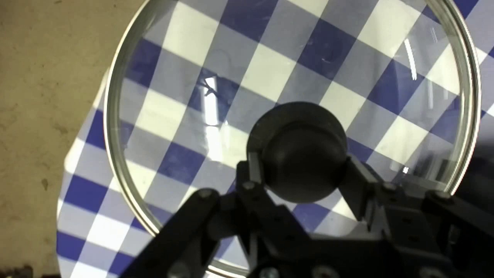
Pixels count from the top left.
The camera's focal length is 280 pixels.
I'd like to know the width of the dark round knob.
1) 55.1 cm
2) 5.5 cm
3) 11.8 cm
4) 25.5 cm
2
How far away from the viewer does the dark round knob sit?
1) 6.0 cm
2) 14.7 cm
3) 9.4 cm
2
